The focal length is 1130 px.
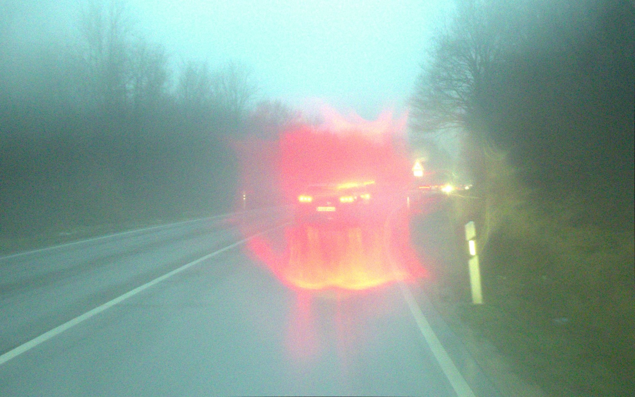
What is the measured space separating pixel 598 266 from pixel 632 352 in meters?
7.35

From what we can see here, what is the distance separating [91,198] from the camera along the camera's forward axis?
174 feet

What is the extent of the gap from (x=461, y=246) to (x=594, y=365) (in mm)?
4322

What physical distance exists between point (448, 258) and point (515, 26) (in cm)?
1619

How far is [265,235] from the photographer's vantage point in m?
30.1

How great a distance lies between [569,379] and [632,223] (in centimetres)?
1231

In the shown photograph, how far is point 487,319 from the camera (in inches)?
564

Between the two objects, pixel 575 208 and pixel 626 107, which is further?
pixel 575 208

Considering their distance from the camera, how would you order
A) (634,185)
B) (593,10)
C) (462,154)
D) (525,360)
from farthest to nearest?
(462,154) > (593,10) > (634,185) > (525,360)

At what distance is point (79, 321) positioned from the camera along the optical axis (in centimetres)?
1201

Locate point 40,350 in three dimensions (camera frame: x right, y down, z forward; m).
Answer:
(-2.48, 1.40, 10.24)

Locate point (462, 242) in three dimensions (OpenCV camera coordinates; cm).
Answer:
(189, 62, 1458)

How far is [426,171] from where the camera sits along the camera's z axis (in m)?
78.2

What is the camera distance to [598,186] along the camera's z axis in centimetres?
2841

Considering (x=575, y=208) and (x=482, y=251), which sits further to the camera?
(x=575, y=208)

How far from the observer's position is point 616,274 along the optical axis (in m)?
17.7

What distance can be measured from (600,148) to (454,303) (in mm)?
15399

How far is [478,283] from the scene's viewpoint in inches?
572

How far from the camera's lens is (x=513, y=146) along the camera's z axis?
4116cm

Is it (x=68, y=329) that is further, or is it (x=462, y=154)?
(x=462, y=154)

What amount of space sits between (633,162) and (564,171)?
712cm

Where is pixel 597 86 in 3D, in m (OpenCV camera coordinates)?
(7.45, -2.82, 29.90)

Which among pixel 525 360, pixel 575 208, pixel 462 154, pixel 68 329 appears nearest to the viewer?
pixel 525 360
